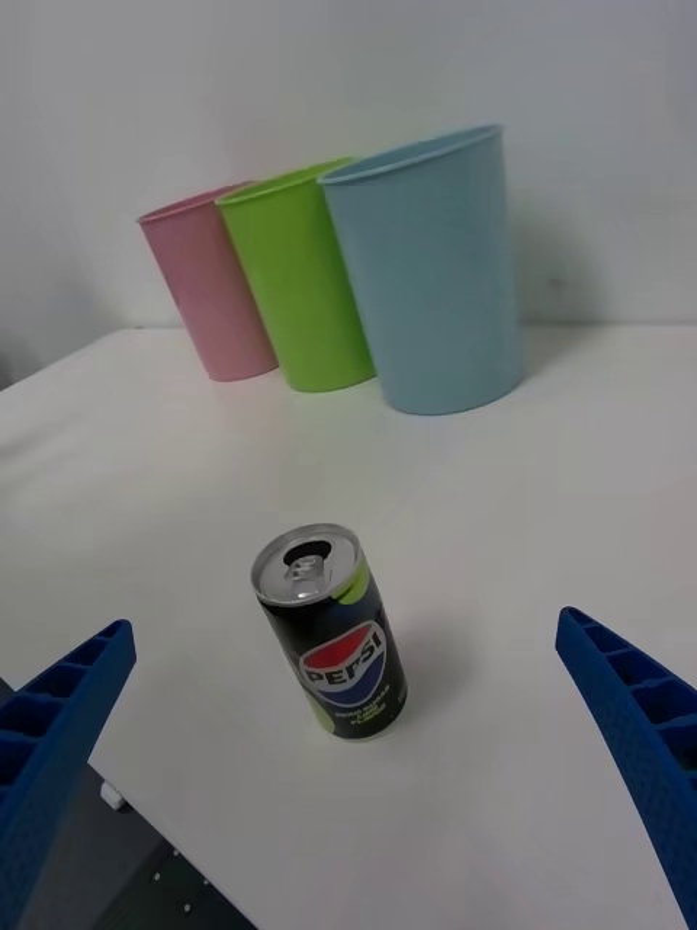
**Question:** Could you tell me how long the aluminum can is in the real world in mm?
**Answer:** approximately 112 millimetres

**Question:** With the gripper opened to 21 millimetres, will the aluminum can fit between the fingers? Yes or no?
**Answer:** no

